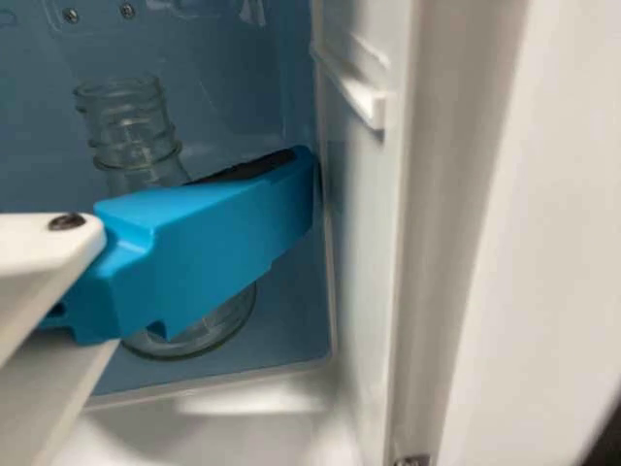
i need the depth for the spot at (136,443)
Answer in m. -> 0.194 meters
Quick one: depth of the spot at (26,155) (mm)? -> 273 millimeters
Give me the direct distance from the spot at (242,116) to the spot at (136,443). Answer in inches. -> 7.9 inches
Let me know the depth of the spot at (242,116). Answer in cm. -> 28.6 centimeters
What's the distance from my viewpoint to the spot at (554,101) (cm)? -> 6.0 centimeters
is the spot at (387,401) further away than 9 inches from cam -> No
